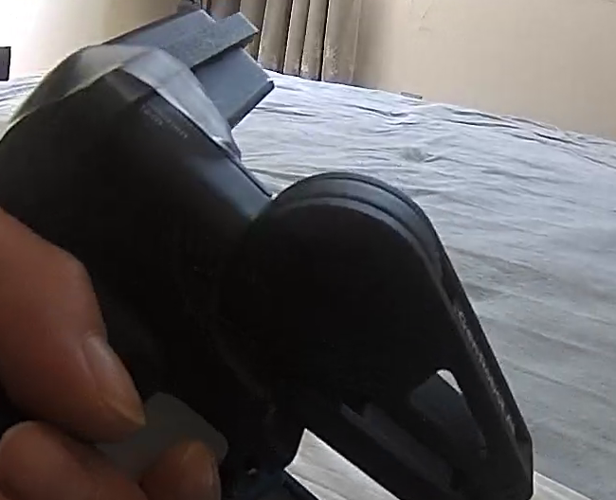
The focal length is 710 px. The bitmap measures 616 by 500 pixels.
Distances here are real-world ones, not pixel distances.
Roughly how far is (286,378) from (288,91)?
1.452m

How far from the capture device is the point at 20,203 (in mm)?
128

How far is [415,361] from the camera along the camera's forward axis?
0.453 ft

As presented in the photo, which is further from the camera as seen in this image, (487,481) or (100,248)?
(487,481)

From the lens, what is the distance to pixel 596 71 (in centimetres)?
240.9

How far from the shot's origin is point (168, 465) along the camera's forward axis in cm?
12.9

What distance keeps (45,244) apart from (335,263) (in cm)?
5.2

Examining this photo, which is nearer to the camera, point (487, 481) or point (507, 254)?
point (487, 481)

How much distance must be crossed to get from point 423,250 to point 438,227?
1.760 ft

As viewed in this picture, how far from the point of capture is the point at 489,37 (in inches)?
101.15

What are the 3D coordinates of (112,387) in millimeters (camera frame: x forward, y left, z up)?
(107, 31, -21)

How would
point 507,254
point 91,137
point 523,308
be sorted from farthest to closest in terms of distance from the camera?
point 507,254
point 523,308
point 91,137

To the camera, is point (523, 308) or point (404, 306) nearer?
point (404, 306)

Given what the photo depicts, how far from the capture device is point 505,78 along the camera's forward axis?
2.572 metres

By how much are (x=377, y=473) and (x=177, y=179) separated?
7.9cm

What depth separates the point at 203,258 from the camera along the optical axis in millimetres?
133

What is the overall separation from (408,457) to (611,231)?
0.660 meters

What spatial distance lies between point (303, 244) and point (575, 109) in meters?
2.596

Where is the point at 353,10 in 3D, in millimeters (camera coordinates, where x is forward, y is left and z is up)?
(2680, -156, 954)

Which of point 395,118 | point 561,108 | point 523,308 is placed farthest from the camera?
point 561,108

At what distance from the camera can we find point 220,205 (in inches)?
5.19

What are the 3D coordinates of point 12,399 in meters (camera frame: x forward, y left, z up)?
(0.108, 0.049, -0.022)

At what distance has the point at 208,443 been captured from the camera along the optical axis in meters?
0.144
